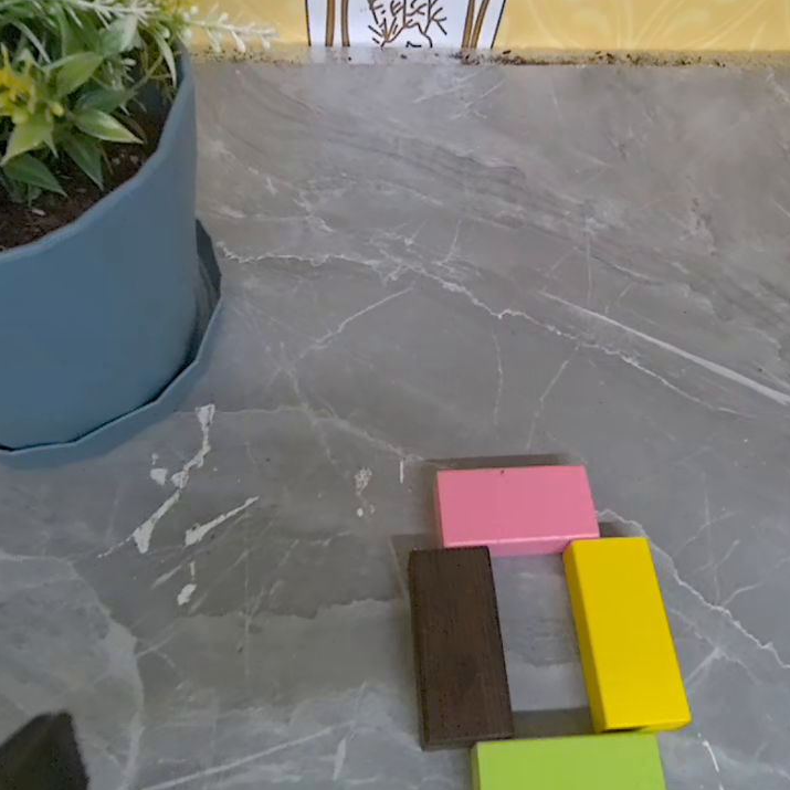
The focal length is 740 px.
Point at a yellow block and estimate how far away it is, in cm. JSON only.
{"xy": [623, 629], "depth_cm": 26.0}
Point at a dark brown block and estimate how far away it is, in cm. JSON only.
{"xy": [461, 671], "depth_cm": 24.7}
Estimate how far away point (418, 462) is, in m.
0.302
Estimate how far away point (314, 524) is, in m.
0.283
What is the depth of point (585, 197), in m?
0.401
